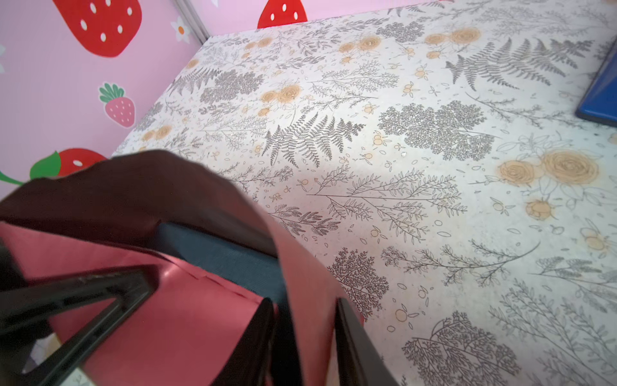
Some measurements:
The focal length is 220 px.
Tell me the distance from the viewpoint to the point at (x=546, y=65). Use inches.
roughly 10.6 in

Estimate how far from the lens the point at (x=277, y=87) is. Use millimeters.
roughly 417 mm

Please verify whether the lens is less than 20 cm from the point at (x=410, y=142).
no

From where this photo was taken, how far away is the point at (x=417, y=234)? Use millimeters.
roughly 218 mm

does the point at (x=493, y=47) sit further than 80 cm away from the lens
no

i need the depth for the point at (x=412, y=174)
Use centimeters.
roughly 25.1 cm

